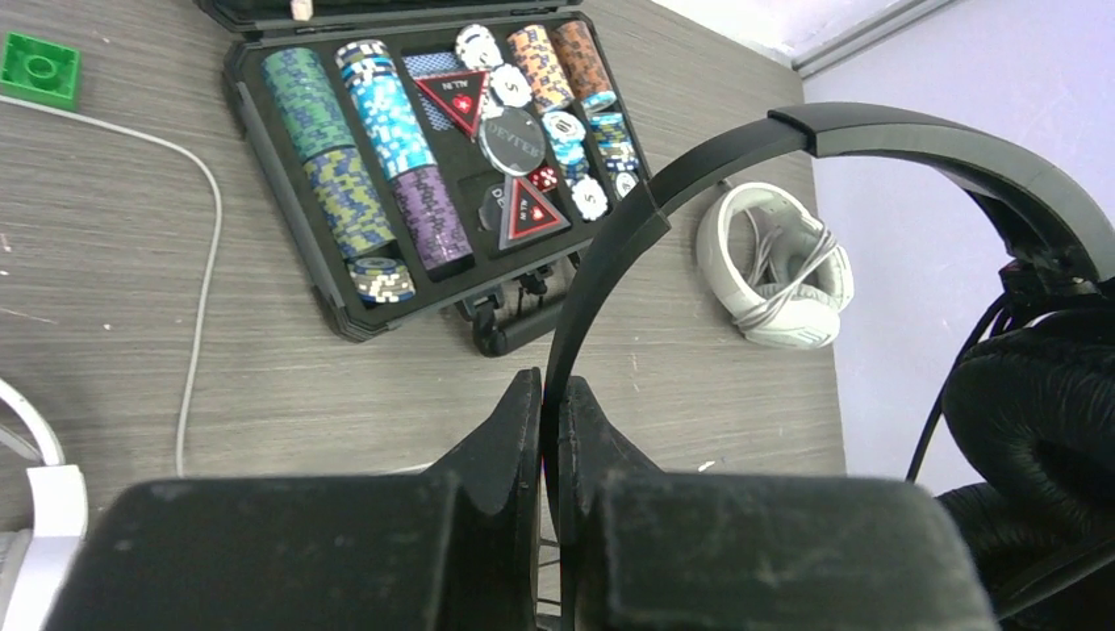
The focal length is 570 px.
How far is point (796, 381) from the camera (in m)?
0.738
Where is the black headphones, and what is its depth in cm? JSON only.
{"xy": [1027, 393], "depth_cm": 13.0}
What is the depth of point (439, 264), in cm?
40.8
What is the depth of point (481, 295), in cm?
43.6
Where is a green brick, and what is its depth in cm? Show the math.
Position in the image: (40, 65)
Endpoints: (34, 102), (49, 42)
Apparent size = sqrt((49 - 34)**2 + (102 - 42)**2) = 62 px
Physical size ~ 3.7 cm
Distance = focal length * physical size / apparent size = 570 * 3.7 / 62 = 34.0 cm
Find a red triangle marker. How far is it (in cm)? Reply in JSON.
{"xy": [454, 91], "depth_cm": 44.0}
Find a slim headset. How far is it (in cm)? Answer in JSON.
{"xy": [1051, 224], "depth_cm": 11.2}
